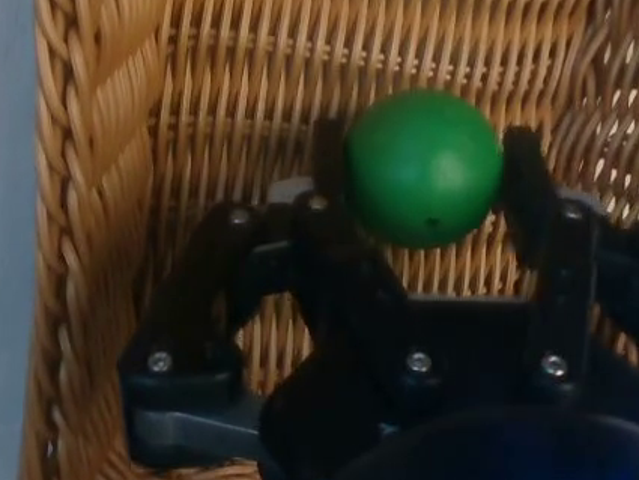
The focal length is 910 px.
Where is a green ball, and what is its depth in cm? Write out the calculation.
Pixel: (424, 167)
Opposite edges: (414, 90), (436, 246)
Size in pixels = √((436 - 414)² + (246 - 90)²) = 158 px
Real size ≈ 3.8 cm
Depth = focal length · real size / size in pixels = 910 · 3.8 / 158 = 21.9 cm
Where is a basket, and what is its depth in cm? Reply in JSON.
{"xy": [101, 215], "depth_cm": 23.3}
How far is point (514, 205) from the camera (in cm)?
20.7
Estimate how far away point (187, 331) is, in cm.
15.9
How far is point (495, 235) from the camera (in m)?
0.30
